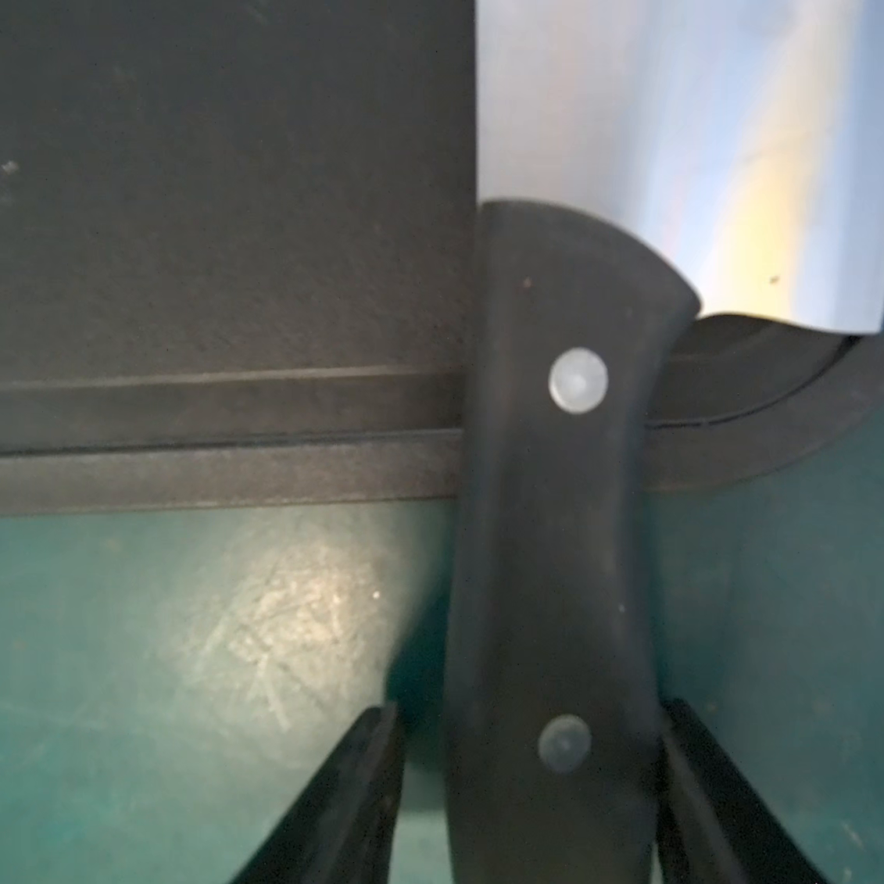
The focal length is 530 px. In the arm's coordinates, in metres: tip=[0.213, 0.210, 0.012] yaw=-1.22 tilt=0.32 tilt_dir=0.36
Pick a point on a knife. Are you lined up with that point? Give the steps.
Knife: pixel (696, 134)
Spot straight below the gripper: (534, 764)
Offset right in the picture ≈ 0.020 m
Offset up in the picture ≈ 0.094 m
Picture right, in the arm's axes = (cos(yaw), sin(yaw)) = (cos(-1.22), sin(-1.22)) = (0.344, -0.939)
Picture up, in the arm's axes = (-sin(yaw), cos(yaw)) = (0.939, 0.344)
Move = offset right × picture right + offset up × picture up = 0.020 × (0.344, -0.939) + 0.094 × (0.939, 0.344) = (0.095, 0.014) m
New position = tip + move = (0.213, 0.210) + (0.095, 0.014) = (0.308, 0.224) m
Length of the move = √(0.095² + 0.014²) = 0.096 m
Lined up (within 0.02 m)? 0.096 ≥ 0.02, so no
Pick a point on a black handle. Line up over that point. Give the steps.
Black handle: pixel (550, 636)
Spot straight below the gripper: (534, 764)
Offset right in the picture ≈ 0.002 m
Offset up in the picture ≈ 0.030 m
Picture right, in the arm's axes = (cos(yaw), sin(yaw)) = (cos(-1.22), sin(-1.22)) = (0.344, -0.939)
Picture up, in the arm's axes = (-sin(yaw), cos(yaw)) = (0.939, 0.344)
Move = offset right × picture right + offset up × picture up = 0.002 × (0.344, -0.939) + 0.030 × (0.939, 0.344) = (0.029, 0.008) m
New position = tip + move = (0.213, 0.210) + (0.029, 0.008) = (0.242, 0.218) m
Length of the move = √(0.029² + 0.008²) = 0.030 m
Already lined up (within 0.02 m)? 0.030 ≥ 0.02, so no
